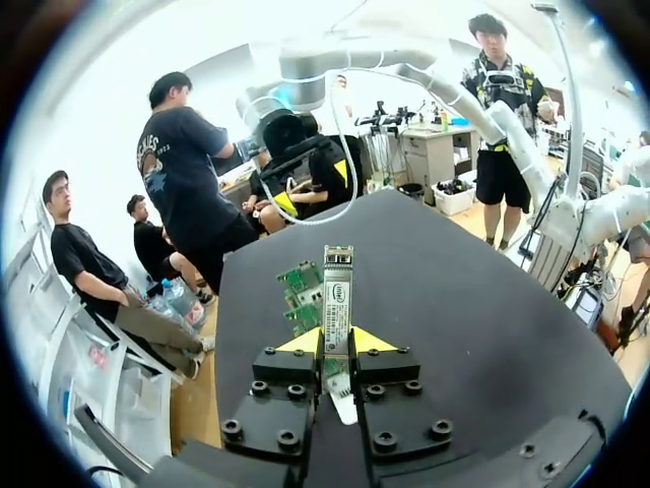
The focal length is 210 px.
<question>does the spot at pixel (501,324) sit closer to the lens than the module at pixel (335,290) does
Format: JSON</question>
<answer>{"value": false}</answer>
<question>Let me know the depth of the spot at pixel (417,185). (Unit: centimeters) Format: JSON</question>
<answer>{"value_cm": 192}</answer>
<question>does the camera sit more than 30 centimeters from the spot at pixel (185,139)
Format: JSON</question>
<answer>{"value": true}</answer>
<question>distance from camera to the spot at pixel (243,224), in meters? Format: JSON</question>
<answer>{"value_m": 0.92}</answer>
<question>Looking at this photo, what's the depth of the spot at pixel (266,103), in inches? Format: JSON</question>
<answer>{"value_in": 13}</answer>
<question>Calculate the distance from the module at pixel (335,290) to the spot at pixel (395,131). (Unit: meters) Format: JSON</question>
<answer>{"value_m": 2.29}</answer>
